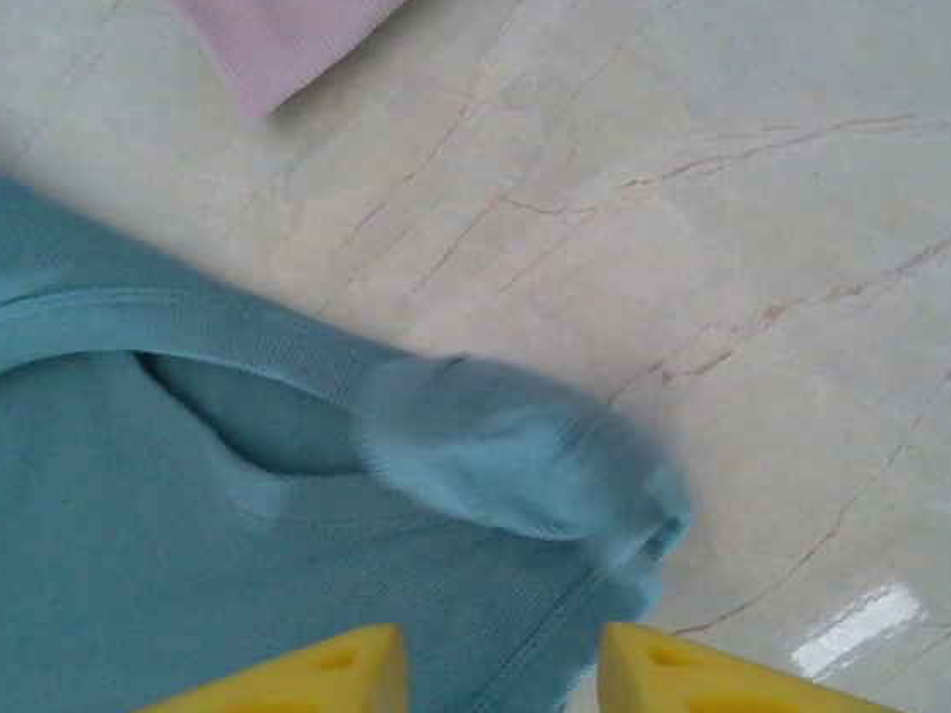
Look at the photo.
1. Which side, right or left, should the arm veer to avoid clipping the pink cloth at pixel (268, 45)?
right
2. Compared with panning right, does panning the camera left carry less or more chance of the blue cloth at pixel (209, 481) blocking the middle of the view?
more
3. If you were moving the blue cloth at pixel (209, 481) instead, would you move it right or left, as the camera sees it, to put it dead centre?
right
